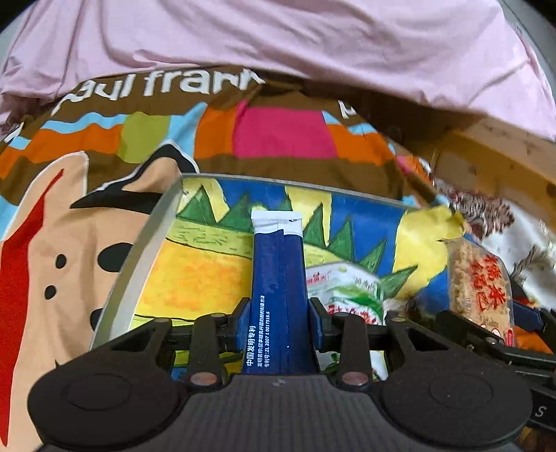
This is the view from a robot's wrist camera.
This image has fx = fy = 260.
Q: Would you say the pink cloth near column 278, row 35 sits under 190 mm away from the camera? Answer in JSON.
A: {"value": false}
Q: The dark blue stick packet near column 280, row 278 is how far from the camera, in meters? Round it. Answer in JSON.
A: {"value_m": 0.16}
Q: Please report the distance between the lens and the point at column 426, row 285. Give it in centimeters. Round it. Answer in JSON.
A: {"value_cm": 25}
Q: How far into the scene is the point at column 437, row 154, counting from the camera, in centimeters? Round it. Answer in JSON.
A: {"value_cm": 52}
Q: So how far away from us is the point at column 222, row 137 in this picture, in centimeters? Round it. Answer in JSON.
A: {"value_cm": 30}
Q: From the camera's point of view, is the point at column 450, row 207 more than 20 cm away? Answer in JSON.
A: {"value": true}
